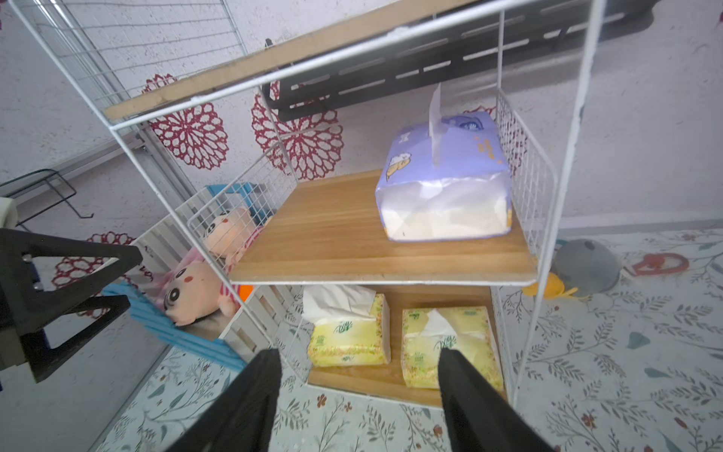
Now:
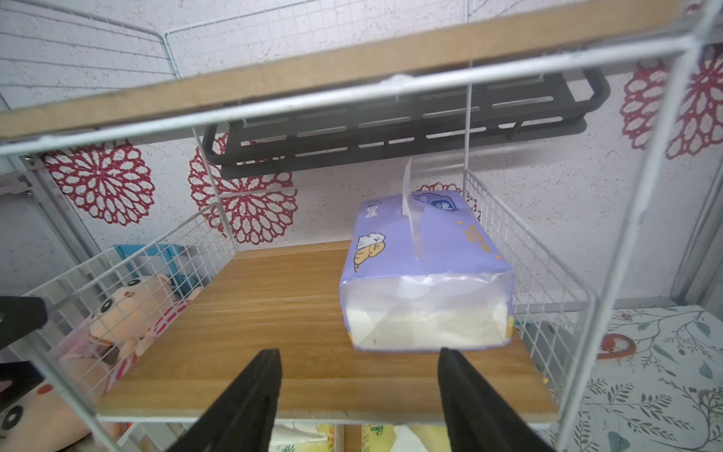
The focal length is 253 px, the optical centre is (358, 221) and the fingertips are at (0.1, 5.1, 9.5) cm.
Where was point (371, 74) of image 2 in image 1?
[380, 29]
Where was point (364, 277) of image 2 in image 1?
[392, 183]
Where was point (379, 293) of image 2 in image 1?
[405, 196]
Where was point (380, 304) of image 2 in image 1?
[406, 204]
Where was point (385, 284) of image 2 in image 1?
[409, 189]
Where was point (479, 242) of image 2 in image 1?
[487, 151]
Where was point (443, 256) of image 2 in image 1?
[455, 164]
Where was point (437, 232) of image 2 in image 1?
[454, 147]
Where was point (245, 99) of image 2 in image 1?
[296, 60]
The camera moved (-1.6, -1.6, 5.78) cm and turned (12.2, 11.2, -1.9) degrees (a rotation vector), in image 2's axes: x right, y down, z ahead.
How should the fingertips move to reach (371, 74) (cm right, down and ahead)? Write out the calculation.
Same point in image 1: (380, 29)
Lens distortion: small
Without the rotation = (380, 29) rotated by (-12.2, -11.2, 1.9) degrees = (335, 103)
Parallax in x = 335 − 371 = -36 px
Pixels from centre = 335 − 358 = -23 px
Depth = (focal length × move right − pixels from centre × move ahead) / parallax = (253 × (-1.6) − (-23) × 5.78) / (-36) = (-404.8 − (-132.94)) / (-36) = -271.86 / (-36) = 7.6 cm
Right of the camera ≈ 0.4 cm
Down from the camera ≈ -4.1 cm
Offset = (right, down, depth) − fingertips = (0.4, -4.1, 7.6) − (0.1, 5.1, 9.5) = (0.3, -9.2, -1.9) cm
Between the fingers? no
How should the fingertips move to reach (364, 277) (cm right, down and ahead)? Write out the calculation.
Same point in image 1: (392, 183)
Lens distortion: small, but non-square pixels can throw off triangulation
Estimated depth ≈ 15.2 cm
Right of the camera ≈ 0.4 cm
Down from the camera ≈ 3.1 cm
Offset = (right, down, depth) − fingertips = (0.4, 3.1, 15.2) − (0.1, 5.1, 9.5) = (0.3, -2.0, 5.7) cm
Between the fingers? no
